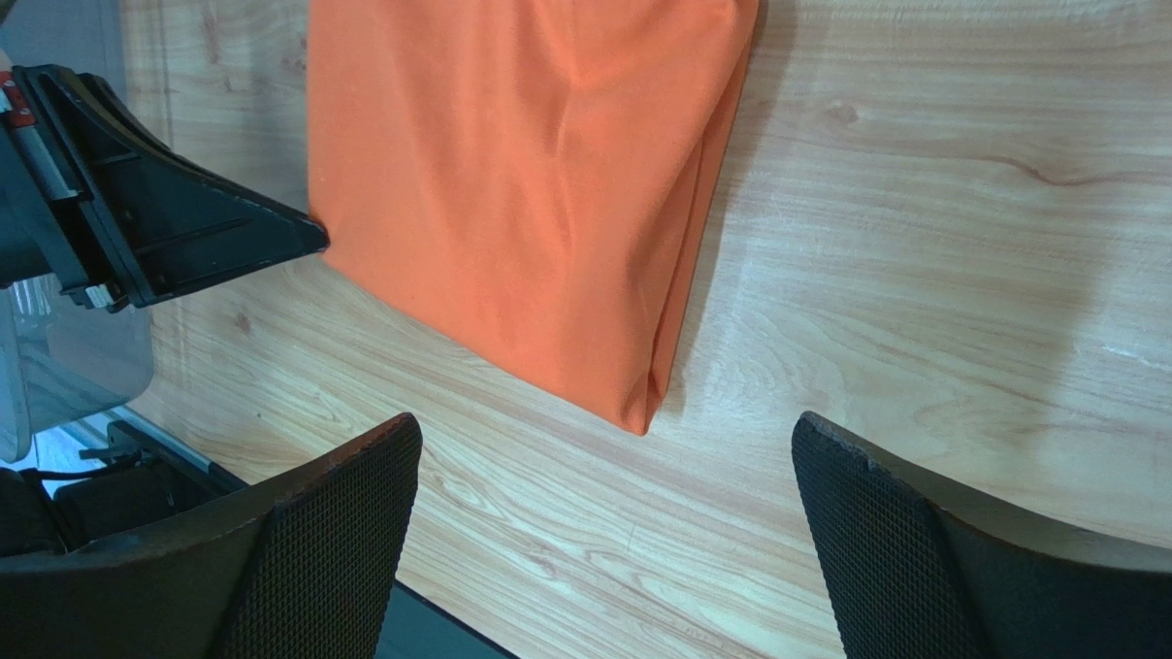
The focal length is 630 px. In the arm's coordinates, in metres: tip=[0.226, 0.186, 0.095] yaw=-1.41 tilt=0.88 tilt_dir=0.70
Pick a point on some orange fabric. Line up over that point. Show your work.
Orange fabric: at (519, 119)
Going straight down, the gripper lands at: (742, 363)
Error right in the image: about -0.075 m
Error up in the image: about 0.086 m
Image right, in the arm's axes = (cos(yaw), sin(yaw)) = (cos(-1.41), sin(-1.41)) = (0.160, -0.987)
Image up, in the arm's axes = (-sin(yaw), cos(yaw)) = (0.987, 0.160)
Move = error right * image right + error up * image up = -0.075 * (0.160, -0.987) + 0.086 * (0.987, 0.160) = (0.073, 0.088) m
Target = tip + move = (0.226, 0.186) + (0.073, 0.088) = (0.299, 0.274) m
Distance to move = sqrt(0.073^2 + 0.088^2) = 0.114 m
Lined up before moving (within 0.02 m)? 0.114 >= 0.02, so no
